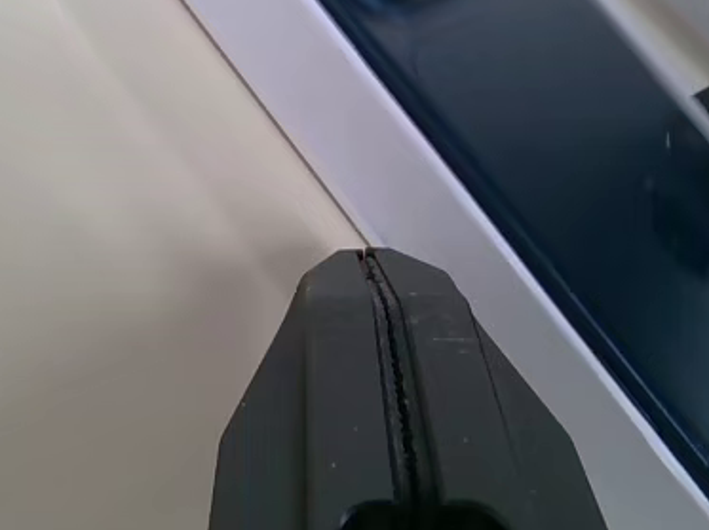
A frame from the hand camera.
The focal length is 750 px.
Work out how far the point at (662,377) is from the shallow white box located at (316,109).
Around 6.3 centimetres
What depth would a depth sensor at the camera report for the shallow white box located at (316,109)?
Around 11.3 centimetres
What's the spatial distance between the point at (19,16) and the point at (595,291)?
Around 9.4 centimetres
